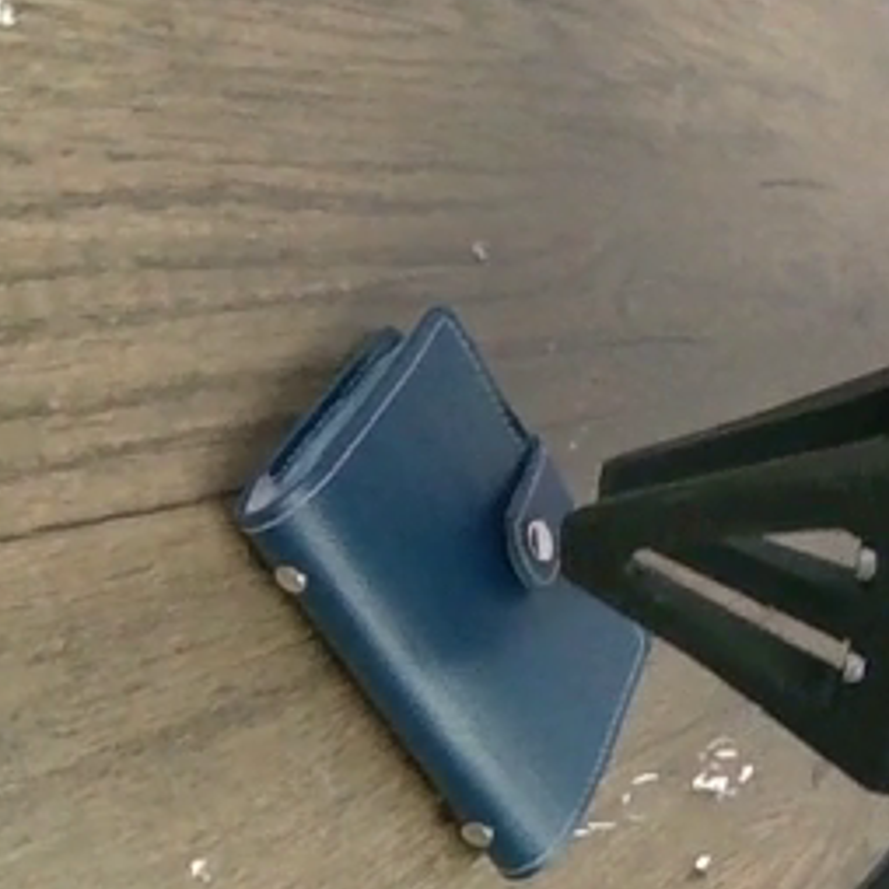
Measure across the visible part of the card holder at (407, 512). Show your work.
Real size ≈ 10.6 cm
Opposite edges: (325, 394), (605, 767)
Size in pixels = sqrt((605 - 325)^2 + (767 - 394)^2) = 466 px
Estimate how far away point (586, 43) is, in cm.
42.2
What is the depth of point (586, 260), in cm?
39.8
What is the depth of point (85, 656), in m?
0.233
